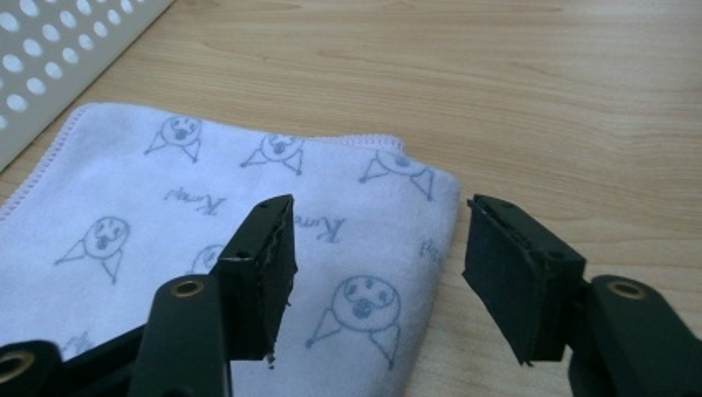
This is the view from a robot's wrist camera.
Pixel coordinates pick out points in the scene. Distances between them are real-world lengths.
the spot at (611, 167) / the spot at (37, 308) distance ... 226 mm
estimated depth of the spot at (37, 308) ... 124 mm
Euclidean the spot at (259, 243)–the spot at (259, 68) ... 184 mm
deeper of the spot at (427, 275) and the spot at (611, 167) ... the spot at (611, 167)
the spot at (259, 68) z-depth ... 228 mm
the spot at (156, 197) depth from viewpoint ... 145 mm
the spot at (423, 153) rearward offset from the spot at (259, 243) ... 97 mm
